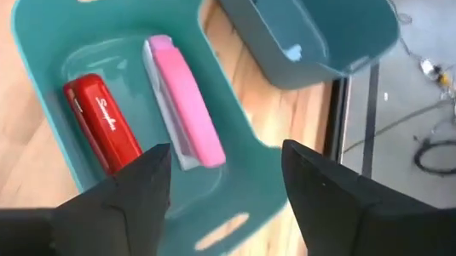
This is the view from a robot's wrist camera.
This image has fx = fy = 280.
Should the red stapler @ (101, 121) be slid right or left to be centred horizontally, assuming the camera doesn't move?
right
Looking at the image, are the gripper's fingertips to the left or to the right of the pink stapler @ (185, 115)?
right
